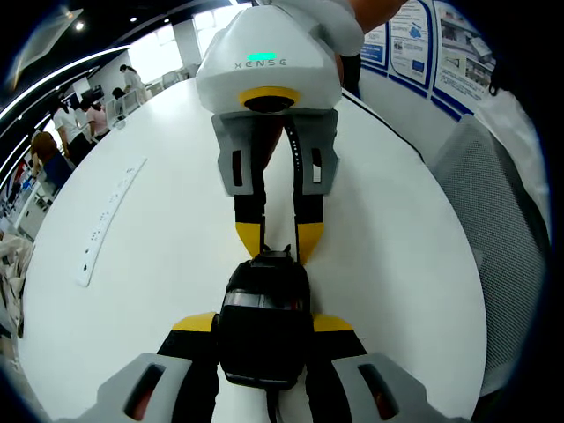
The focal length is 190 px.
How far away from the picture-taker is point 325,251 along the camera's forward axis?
17.9 centimetres

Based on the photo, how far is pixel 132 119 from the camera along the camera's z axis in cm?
66.8

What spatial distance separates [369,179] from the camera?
0.769 feet

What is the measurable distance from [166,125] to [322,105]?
0.562 meters

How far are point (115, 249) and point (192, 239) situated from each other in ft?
0.450

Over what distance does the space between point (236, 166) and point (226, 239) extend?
0.289ft

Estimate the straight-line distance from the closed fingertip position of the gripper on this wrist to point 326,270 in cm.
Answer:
7.4

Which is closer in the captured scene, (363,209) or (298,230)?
(298,230)

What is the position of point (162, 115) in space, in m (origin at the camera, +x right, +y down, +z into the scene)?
(-0.409, -0.410, 0.537)

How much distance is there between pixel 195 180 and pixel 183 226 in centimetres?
8.6

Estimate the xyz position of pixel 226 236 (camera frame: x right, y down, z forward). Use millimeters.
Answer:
(-48, 14, 200)

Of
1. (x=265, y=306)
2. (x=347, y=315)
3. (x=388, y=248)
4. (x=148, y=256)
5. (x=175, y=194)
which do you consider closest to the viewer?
(x=265, y=306)

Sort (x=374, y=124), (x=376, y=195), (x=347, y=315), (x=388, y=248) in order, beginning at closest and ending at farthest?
(x=347, y=315)
(x=388, y=248)
(x=376, y=195)
(x=374, y=124)

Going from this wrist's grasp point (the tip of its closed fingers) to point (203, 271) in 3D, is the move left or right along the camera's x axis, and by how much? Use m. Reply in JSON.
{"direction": "left", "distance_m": 0.072}

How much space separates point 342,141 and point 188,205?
27.8 centimetres

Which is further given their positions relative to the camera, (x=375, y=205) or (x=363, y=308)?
(x=375, y=205)

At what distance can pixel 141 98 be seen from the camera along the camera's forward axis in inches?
87.18

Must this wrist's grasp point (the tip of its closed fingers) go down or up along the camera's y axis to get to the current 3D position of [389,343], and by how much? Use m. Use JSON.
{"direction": "down", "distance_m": 0.050}

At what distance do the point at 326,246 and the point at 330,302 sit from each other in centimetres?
5.8

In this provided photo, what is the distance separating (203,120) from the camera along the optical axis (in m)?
0.416

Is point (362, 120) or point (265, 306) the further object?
point (362, 120)

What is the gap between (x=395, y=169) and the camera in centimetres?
24.6

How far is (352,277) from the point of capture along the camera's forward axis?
0.161m

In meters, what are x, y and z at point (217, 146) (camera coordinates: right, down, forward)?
(-0.098, -0.142, 0.315)

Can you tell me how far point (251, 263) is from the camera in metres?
0.097

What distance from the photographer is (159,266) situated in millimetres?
184

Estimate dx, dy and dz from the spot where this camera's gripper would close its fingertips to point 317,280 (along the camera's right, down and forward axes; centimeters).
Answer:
(4.0, -0.6, 4.8)
